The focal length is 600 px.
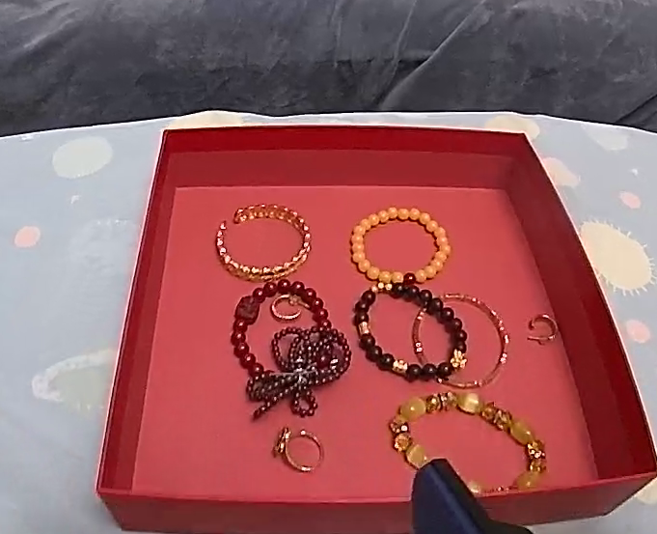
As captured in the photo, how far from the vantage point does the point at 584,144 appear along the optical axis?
467 mm

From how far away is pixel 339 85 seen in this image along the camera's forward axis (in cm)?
84.4

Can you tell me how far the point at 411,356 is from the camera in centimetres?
31.2

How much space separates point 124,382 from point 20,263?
148mm

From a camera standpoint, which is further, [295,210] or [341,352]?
[295,210]

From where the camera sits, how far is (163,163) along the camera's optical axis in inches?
13.60

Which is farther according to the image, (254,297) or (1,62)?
(1,62)

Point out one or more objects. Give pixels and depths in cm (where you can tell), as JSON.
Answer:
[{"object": "knotted bead string", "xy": [295, 356]}, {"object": "dark bead bracelet", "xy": [406, 324]}, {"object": "gold cuff", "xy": [263, 250], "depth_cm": 35.4}, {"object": "orange bead bracelet", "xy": [398, 245]}, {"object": "yellow stone bracelet", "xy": [469, 443]}]

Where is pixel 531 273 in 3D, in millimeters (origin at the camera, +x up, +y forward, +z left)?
(-3, 357, -128)

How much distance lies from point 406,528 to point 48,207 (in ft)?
1.00

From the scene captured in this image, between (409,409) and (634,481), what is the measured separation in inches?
4.55

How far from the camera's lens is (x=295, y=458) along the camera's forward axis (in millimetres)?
267

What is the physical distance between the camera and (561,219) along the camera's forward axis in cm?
32.9

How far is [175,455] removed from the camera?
10.26 inches

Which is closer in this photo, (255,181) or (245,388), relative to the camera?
(245,388)

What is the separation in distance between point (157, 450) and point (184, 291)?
9.9 centimetres

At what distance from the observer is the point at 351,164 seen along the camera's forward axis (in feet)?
1.27

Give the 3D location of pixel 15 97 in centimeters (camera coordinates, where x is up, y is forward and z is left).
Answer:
(25.7, 75.3, 44.1)
